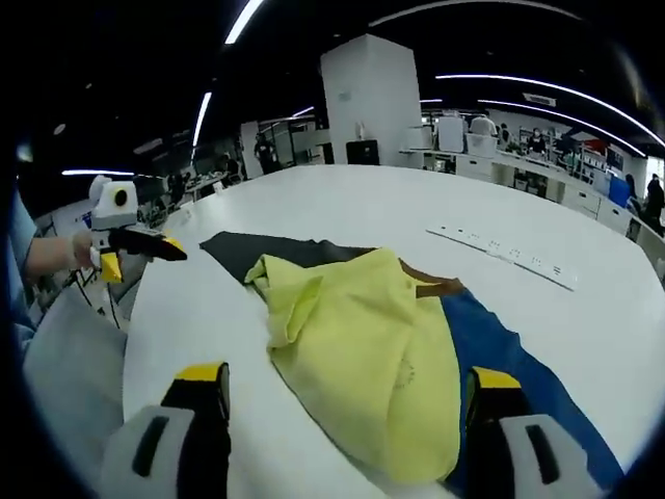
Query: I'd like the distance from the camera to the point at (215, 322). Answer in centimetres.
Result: 24 centimetres.
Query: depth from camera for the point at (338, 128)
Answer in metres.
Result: 2.63 metres.
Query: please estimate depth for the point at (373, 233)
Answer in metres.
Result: 0.40 metres.
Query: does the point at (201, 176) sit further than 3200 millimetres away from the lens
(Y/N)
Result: Y.
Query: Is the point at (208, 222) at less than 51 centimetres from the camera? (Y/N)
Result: N.
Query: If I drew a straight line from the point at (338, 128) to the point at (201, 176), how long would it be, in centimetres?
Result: 378 centimetres.
